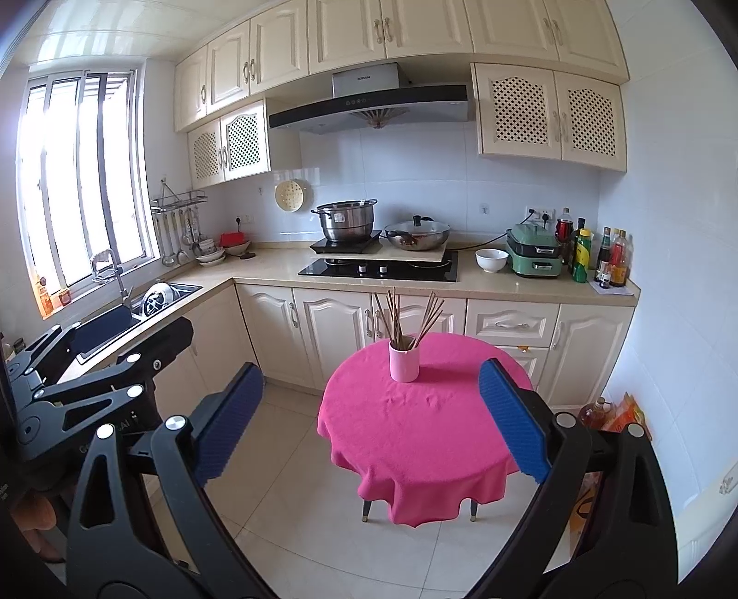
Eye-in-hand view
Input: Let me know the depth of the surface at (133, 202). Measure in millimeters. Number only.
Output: 1251
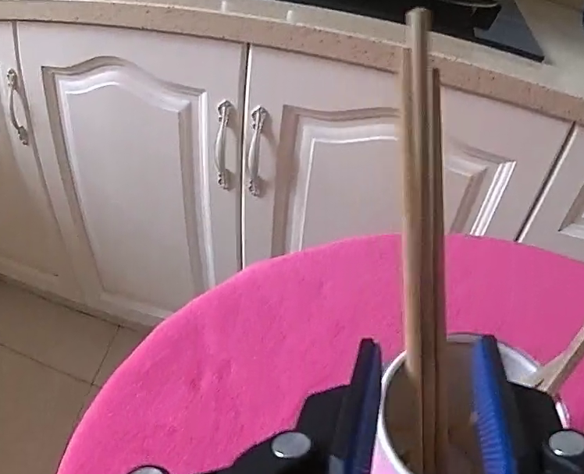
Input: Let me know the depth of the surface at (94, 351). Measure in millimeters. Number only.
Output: 1031
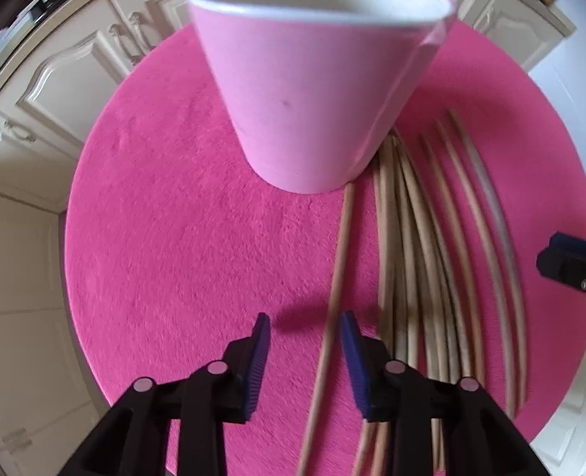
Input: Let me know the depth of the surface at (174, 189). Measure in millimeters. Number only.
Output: 141
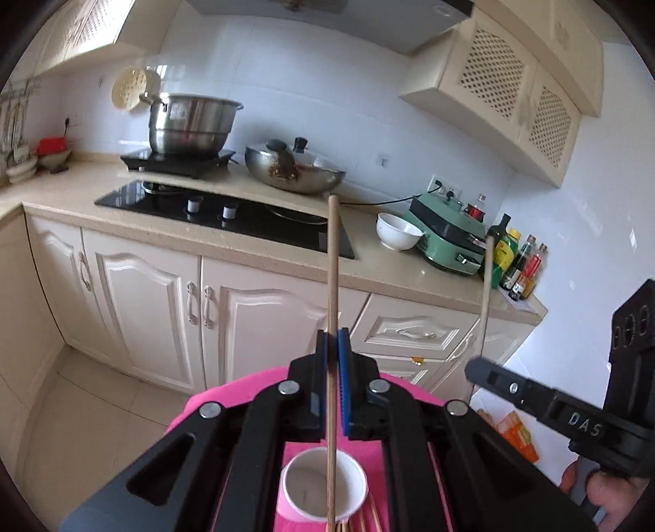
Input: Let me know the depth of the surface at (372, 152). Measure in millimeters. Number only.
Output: 912
